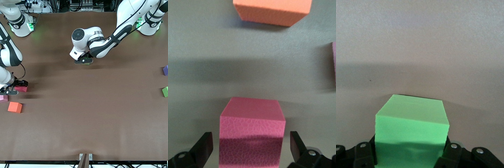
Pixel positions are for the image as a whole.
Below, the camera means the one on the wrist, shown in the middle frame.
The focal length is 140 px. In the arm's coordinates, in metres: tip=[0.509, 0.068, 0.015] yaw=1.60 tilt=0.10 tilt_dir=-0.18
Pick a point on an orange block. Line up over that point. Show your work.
Orange block: pixel (272, 11)
Where the gripper would land: (251, 133)
Offset right in the image ≈ 0.022 m
Offset up in the image ≈ 0.126 m
Image right, in the arm's axes = (cos(yaw), sin(yaw)) = (cos(1.60), sin(1.60)) = (-0.029, 1.000)
Image up, in the arm's axes = (-sin(yaw), cos(yaw)) = (-1.000, -0.029)
Move = offset right · image right + offset up · image up = 0.022 · (-0.029, 1.000) + 0.126 · (-1.000, -0.029) = (-0.127, 0.018) m
Goal = tip + move = (0.509, 0.068) + (-0.127, 0.018) = (0.382, 0.086) m
Distance to move = √((-0.127)² + 0.018²) = 0.128 m
Already lined up (within 0.02 m)? 0.128 ≥ 0.02, so no
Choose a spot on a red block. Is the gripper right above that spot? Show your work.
Red block: pixel (252, 119)
Where the gripper would land: (251, 133)
Offset right in the image ≈ 0.004 m
Offset up in the image ≈ 0.037 m
Image right, in the arm's axes = (cos(yaw), sin(yaw)) = (cos(1.60), sin(1.60)) = (-0.029, 1.000)
Image up, in the arm's axes = (-sin(yaw), cos(yaw)) = (-1.000, -0.029)
Move = offset right · image right + offset up · image up = 0.004 · (-0.029, 1.000) + 0.037 · (-1.000, -0.029) = (-0.037, 0.003) m
Goal = tip + move = (0.509, 0.068) + (-0.037, 0.003) = (0.472, 0.071) m
Distance to move = √((-0.037)² + 0.003²) = 0.037 m
Lined up (within 0.02 m)? 0.037 ≥ 0.02, so no
